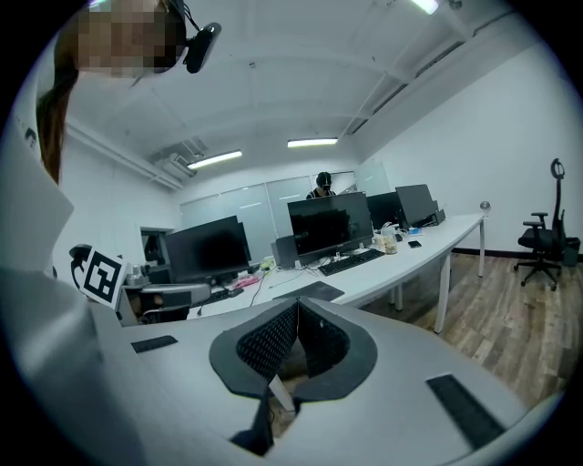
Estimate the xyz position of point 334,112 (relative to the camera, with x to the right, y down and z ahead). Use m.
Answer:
(0.857, -2.801, 2.541)

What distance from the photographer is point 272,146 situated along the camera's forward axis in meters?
3.344

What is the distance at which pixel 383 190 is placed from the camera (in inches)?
118.07

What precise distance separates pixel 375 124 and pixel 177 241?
4518 mm

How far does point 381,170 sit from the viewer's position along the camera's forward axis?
9.764ft

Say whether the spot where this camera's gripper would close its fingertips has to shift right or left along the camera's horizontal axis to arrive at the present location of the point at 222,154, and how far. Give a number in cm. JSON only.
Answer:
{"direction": "left", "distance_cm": 154.0}

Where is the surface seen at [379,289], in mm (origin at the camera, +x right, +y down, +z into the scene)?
(330, 232, 488)

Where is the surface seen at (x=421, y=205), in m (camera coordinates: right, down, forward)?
(1.246, -0.279, 1.103)

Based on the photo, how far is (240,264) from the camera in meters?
0.849

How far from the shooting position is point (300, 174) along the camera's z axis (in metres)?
3.507

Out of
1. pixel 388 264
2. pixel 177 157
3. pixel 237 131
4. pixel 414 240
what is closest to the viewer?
pixel 388 264

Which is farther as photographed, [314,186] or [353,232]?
[314,186]

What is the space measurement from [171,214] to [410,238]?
4.677 m

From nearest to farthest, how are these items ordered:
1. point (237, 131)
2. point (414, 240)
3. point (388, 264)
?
1. point (388, 264)
2. point (414, 240)
3. point (237, 131)

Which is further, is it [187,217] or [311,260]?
[187,217]

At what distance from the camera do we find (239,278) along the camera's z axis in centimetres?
98.7

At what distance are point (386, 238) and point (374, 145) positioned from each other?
357.1cm

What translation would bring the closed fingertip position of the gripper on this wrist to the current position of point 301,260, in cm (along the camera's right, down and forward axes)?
(3.2, 15.7, 91.3)

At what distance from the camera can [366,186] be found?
3.506m

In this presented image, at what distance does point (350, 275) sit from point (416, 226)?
3.573ft

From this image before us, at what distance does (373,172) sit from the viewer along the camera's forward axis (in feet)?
10.478

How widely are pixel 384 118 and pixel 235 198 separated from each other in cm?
421.0

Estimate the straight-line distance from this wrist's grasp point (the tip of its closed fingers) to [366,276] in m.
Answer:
0.608

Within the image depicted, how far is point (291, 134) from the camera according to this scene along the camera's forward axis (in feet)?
10.875

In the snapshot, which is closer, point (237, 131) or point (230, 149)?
point (237, 131)

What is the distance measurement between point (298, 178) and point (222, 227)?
10.056ft

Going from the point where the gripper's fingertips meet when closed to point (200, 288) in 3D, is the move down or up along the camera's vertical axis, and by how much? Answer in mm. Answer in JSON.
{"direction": "down", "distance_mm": 31}
